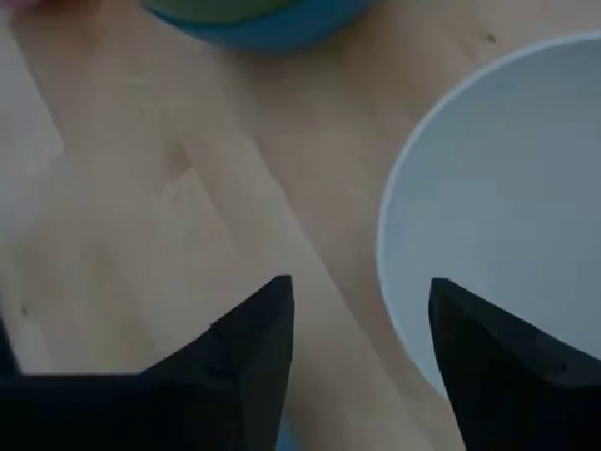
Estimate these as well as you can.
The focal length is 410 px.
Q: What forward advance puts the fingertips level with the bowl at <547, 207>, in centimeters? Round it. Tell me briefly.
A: It's 10 centimeters.
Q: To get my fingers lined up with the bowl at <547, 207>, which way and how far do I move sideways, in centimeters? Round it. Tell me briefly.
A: My estimate is 11 centimeters to the right.
